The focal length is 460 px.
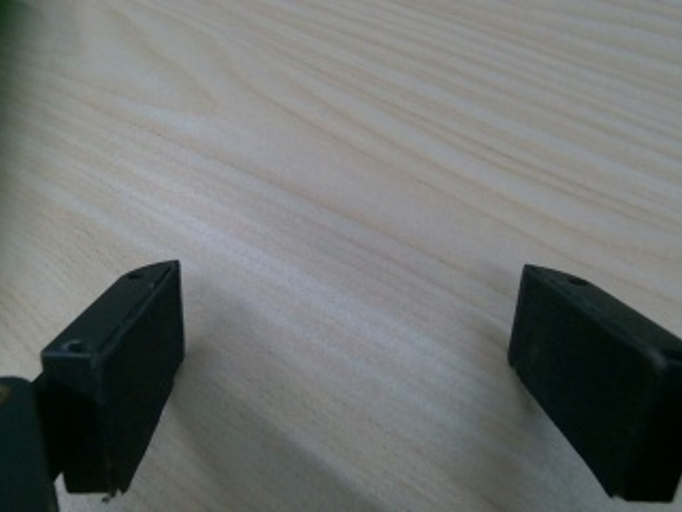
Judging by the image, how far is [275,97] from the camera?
14.4 cm

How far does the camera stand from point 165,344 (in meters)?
0.08

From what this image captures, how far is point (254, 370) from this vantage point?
10.1cm

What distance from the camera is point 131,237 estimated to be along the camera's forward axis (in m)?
0.12

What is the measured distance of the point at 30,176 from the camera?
4.84 inches

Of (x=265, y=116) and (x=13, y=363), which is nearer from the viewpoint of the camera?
(x=13, y=363)

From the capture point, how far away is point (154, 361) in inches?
2.79

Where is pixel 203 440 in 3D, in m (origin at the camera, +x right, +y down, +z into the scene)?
(-0.028, 0.038, 0.093)

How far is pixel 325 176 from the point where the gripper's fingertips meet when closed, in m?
0.03

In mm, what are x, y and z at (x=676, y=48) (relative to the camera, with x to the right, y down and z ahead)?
(113, -70, 166)

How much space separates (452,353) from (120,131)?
0.11 meters

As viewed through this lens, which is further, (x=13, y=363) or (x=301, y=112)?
(x=301, y=112)

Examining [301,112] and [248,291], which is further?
[301,112]

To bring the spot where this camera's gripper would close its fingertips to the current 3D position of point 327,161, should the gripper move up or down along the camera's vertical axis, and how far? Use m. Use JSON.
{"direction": "up", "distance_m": 0.033}

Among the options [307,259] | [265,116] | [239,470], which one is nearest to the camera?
[239,470]

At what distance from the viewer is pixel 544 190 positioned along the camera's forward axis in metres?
0.13

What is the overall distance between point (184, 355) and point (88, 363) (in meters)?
0.05

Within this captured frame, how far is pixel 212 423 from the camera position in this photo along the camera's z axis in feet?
0.31

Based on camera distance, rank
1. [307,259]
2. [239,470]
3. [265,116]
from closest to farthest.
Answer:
[239,470] < [307,259] < [265,116]

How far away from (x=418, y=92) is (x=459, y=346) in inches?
3.26

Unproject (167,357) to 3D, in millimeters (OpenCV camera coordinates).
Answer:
(-30, 17, 77)

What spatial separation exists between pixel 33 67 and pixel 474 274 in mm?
153

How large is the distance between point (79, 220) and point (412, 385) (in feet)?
0.31

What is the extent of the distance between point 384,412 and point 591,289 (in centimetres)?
4.6

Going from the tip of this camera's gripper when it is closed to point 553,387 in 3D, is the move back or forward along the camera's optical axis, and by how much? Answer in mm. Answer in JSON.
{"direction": "back", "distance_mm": 31}

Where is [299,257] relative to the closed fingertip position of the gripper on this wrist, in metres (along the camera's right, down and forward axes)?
(-0.010, -0.006, 0.004)

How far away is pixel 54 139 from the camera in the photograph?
0.425 feet
